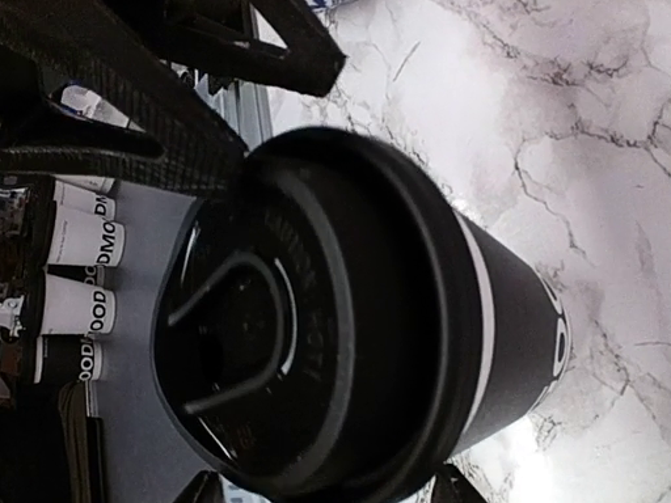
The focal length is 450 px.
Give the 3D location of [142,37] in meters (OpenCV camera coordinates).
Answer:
(-0.060, -0.068, 0.122)

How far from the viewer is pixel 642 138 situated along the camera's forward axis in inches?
5.74

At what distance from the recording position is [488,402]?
0.289 feet

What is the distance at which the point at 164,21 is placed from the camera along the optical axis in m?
0.118

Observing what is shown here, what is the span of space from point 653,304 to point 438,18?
0.621 ft

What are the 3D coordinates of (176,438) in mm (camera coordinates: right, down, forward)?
(-147, 173, 377)

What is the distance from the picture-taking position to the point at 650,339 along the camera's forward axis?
13.4 centimetres

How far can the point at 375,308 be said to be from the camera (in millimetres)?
71

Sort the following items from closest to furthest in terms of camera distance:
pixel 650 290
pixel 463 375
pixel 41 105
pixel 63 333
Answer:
pixel 463 375 → pixel 41 105 → pixel 650 290 → pixel 63 333

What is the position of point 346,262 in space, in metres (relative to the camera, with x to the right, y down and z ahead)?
(0.002, 0.002, 0.071)

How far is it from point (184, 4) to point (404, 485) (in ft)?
0.471

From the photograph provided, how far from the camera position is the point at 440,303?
72 mm

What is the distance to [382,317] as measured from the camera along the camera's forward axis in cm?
7.1

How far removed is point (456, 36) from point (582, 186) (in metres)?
0.113

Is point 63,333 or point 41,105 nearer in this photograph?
point 41,105

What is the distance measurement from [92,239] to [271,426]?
1.822ft

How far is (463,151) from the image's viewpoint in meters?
0.209

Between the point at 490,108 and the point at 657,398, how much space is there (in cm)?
14.7

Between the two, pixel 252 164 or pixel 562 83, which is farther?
pixel 562 83

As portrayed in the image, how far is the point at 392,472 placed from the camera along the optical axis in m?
0.075

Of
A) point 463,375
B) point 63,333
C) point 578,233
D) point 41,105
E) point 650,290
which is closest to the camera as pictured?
point 463,375

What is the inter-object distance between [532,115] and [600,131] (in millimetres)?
34
